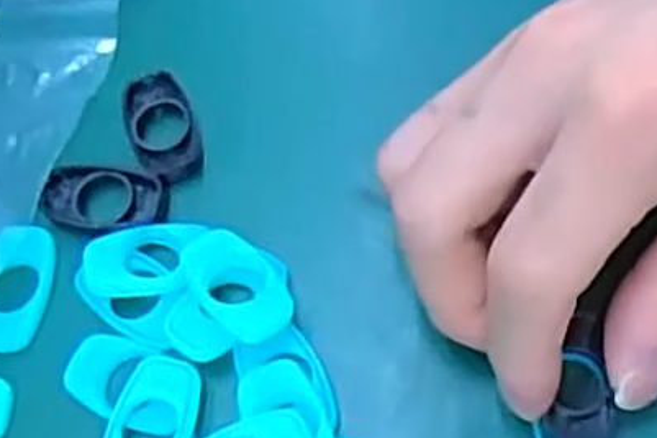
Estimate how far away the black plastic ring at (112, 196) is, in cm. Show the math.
Edge pixels: (39, 199), (169, 207)
True size ~ 3.4 cm
Apparent size = sqrt((169 - 39)**2 + (207 - 199)**2) = 130 px
Focal length ~ 1020 px
Depth = focal length * true size / apparent size = 1020 * 3.4 / 130 = 26.7 cm
